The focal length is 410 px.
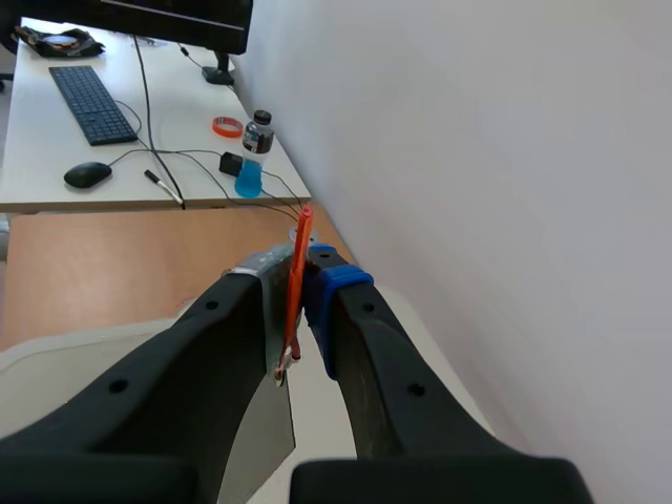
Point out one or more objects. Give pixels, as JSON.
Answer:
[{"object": "thin orange handle", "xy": [301, 246]}]

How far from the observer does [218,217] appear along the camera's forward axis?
974 millimetres

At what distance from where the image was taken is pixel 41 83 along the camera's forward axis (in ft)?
3.66

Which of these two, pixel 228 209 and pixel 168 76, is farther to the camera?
pixel 168 76

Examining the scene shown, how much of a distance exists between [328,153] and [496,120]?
51.8 cm

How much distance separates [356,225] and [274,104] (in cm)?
57.3

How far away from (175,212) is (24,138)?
15.86 inches

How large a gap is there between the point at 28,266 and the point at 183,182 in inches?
14.99

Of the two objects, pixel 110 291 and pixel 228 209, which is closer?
pixel 110 291

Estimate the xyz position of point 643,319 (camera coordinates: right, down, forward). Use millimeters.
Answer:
(371, 87, 498)

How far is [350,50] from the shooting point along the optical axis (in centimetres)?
94.8

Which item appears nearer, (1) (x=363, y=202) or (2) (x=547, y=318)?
(2) (x=547, y=318)

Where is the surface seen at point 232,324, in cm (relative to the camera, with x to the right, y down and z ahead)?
(-2.4, 1.6, 8.9)

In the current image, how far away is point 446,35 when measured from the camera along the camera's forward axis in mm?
708

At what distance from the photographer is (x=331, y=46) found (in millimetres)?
1010

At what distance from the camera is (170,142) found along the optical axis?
43.54 inches

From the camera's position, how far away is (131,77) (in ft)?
4.21

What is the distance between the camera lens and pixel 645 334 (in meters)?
0.50
